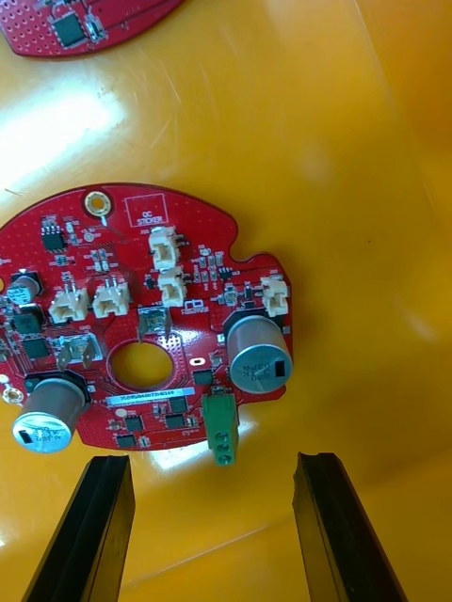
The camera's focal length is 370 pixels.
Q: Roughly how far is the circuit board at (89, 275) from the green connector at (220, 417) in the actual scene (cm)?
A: 5.6 centimeters
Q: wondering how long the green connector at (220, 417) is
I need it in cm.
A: 2.0 centimeters
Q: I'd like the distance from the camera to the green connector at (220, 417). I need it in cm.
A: 11.1 centimeters
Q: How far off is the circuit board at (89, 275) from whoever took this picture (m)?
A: 0.096 meters
